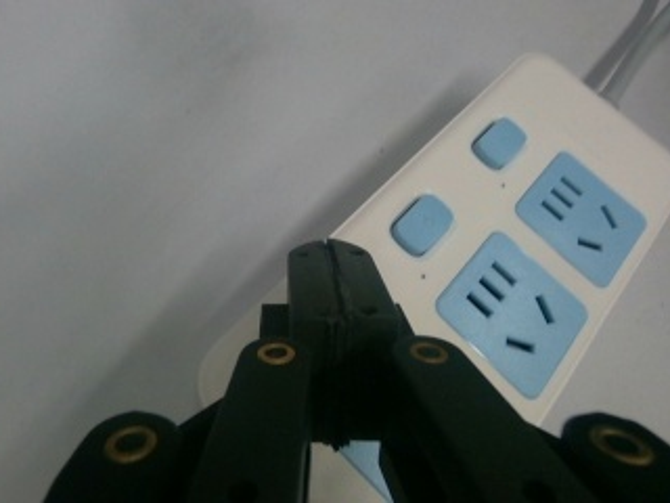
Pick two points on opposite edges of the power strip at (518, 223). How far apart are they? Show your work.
Actual span ≈ 7.0 cm
Edges: (423, 147), (615, 300)
Apparent span = √((615 − 423)² + (300 − 147)²) = 246 px
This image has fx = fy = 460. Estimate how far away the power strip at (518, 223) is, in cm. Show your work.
Depth = focal length × actual span / apparent span = 460 × 7.0 / 246 = 13.1 cm
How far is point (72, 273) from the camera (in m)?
0.13
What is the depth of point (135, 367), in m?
0.13
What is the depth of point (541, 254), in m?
0.13
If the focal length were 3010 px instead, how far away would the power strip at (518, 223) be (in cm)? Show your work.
Depth = focal length × actual span / apparent span = 3010 × 7.0 / 246 = 85.7 cm
